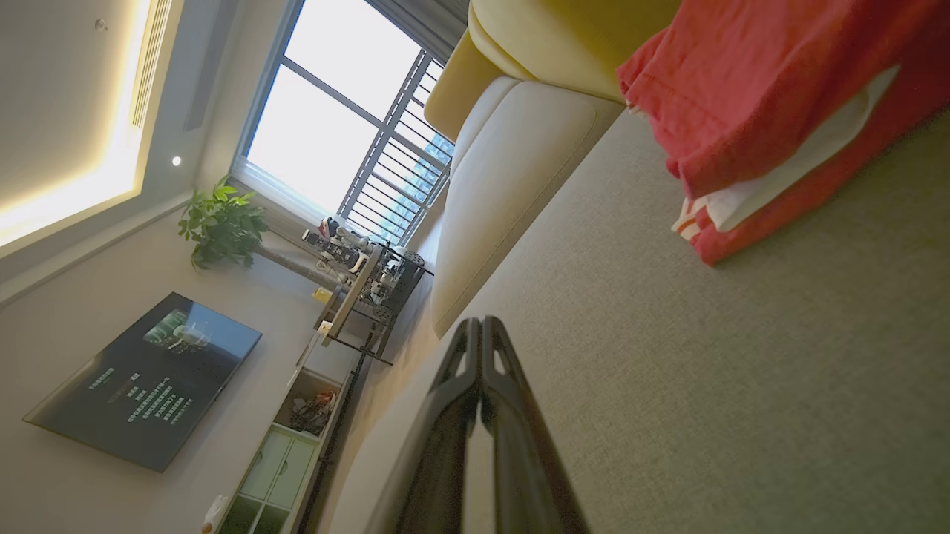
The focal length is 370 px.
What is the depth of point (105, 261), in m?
2.663
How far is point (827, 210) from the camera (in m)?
0.153
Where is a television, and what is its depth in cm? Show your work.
Position in the image: (149, 377)
Edges: (92, 447), (196, 303)
Apparent size = √((196 - 92)² + (447 - 303)²) = 178 px
Physical size ≈ 116.0 cm
Depth = focal length × physical size / apparent size = 370 × 116.0 / 178 = 241.1 cm
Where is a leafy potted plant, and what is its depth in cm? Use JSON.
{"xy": [223, 229], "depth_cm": 321.7}
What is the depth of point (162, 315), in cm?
258.5
